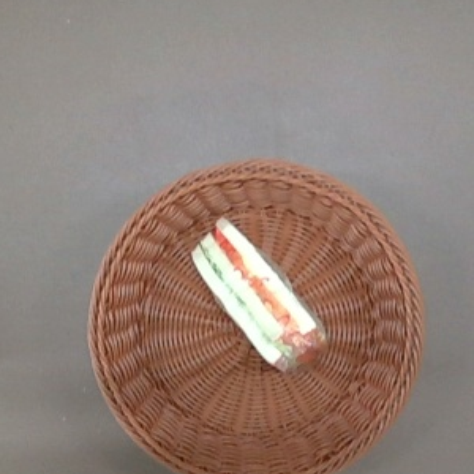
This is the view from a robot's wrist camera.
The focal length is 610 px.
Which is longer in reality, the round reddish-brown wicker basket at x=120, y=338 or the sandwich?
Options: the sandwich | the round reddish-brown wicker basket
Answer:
the round reddish-brown wicker basket
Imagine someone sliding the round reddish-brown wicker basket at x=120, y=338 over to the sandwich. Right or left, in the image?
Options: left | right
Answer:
right
